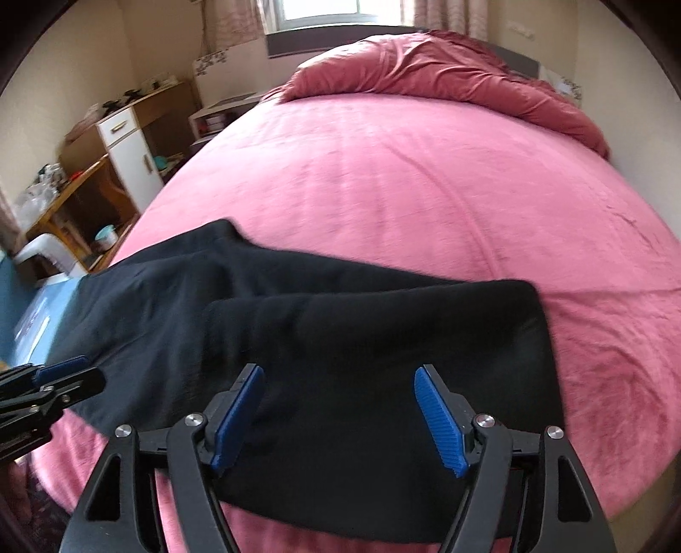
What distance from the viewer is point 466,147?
1.156 ft

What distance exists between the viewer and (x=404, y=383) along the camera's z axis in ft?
0.482

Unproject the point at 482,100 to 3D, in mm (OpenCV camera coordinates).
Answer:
(529, -716, 638)

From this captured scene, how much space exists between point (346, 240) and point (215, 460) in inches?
8.22

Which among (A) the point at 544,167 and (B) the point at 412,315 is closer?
(B) the point at 412,315

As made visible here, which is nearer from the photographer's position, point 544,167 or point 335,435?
point 335,435

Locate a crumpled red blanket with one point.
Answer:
(426, 72)

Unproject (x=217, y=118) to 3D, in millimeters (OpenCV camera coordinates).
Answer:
(-745, -1107, 1220)

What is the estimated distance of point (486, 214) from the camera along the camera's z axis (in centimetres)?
23.7

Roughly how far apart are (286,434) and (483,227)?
9.73 inches

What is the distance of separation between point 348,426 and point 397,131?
470 mm

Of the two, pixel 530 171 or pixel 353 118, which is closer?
pixel 530 171

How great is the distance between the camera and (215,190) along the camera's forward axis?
0.342m

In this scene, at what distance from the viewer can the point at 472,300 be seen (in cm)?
15.8

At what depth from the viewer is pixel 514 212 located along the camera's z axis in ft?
0.787

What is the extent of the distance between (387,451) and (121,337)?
26.0 cm

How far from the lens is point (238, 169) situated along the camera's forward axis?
14.64 inches

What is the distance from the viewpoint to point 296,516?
105 mm
